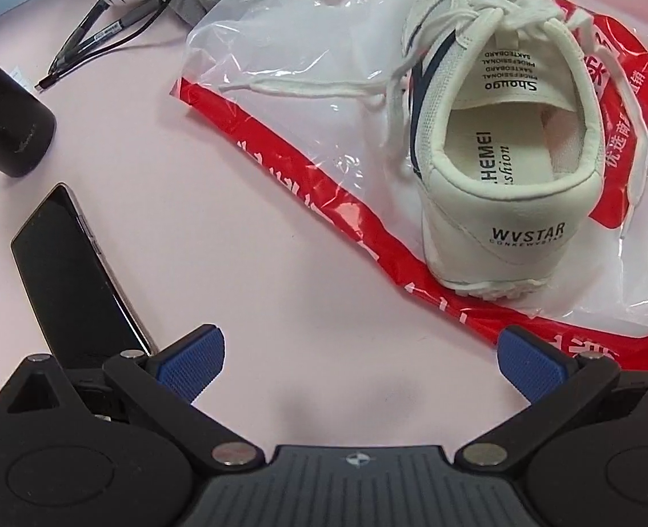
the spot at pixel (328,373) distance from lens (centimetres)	20.7
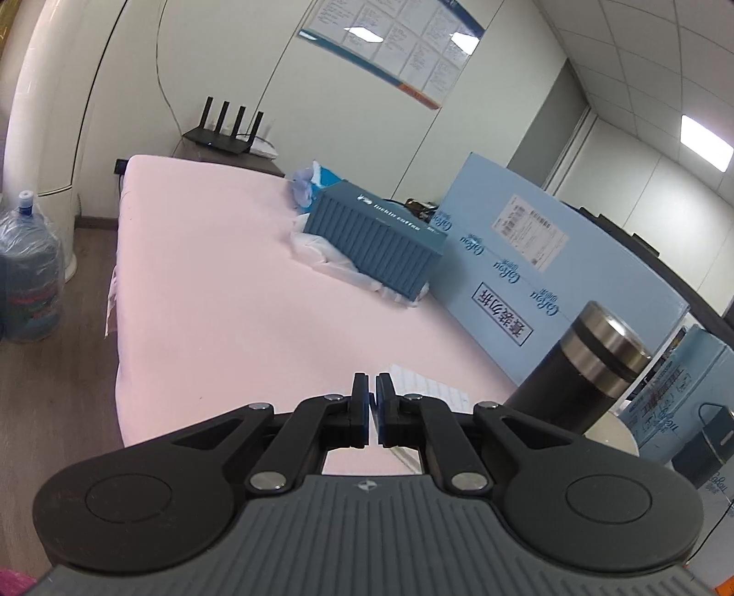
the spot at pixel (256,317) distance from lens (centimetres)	36.2
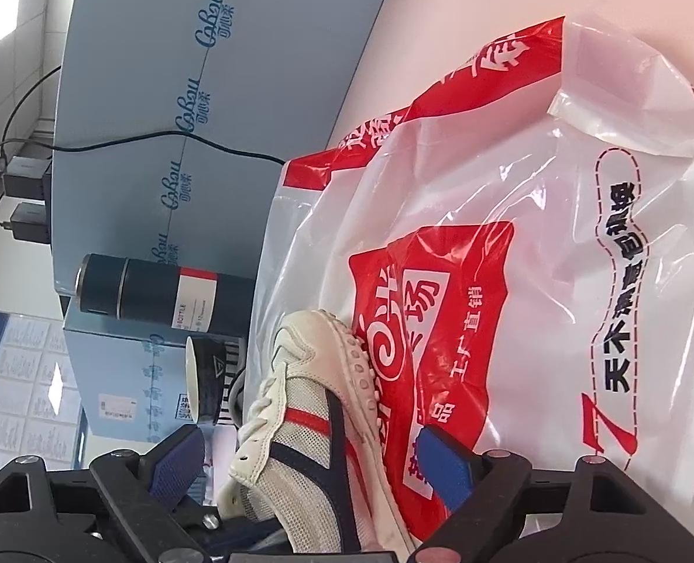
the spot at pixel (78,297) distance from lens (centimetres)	38.2
